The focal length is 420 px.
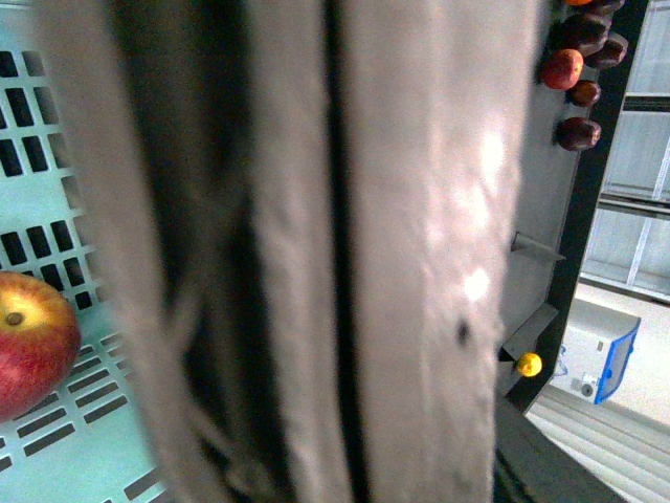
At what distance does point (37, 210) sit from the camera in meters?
0.263

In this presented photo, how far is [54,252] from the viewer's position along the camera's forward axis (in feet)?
0.901

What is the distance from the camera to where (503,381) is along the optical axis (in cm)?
7.9

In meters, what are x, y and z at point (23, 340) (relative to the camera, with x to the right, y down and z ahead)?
(-0.163, 0.044, 0.218)

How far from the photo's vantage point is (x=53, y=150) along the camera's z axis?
10.34 inches

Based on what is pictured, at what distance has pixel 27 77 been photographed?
245 millimetres

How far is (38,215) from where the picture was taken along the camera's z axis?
26.4 centimetres

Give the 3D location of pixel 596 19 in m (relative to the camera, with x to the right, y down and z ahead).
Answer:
(0.509, -0.460, 0.805)

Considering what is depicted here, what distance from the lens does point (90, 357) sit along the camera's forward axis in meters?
0.264

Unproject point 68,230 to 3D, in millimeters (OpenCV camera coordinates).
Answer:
(-178, -18, 278)

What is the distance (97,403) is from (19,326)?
58 mm

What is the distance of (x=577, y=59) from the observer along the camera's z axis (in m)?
0.785

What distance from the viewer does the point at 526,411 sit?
71 millimetres
